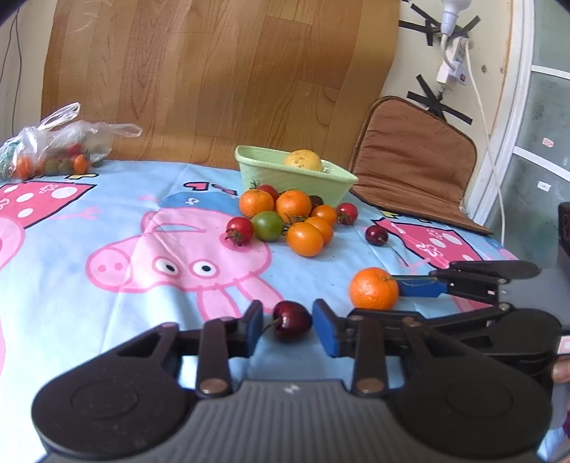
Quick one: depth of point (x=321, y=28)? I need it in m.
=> Its depth is about 0.372 meters.
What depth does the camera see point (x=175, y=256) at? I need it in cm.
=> Around 19.9 centimeters.
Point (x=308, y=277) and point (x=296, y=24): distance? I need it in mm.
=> Looks like 456 millimeters.
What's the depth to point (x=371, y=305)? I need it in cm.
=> The depth is 18.0 centimeters.
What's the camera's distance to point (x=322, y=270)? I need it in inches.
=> Approximately 9.3 inches.
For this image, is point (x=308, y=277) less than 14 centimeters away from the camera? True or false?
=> false
